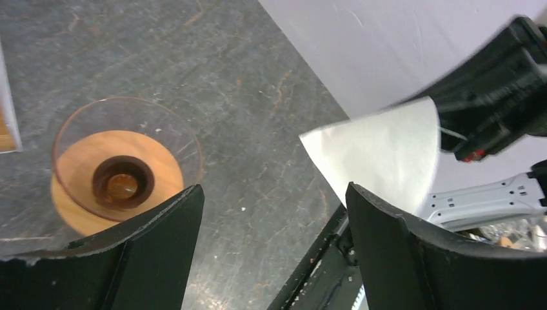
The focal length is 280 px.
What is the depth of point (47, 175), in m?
0.370
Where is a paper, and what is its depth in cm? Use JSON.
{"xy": [375, 151], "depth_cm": 22.8}
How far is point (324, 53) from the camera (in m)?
0.823
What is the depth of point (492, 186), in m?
0.490
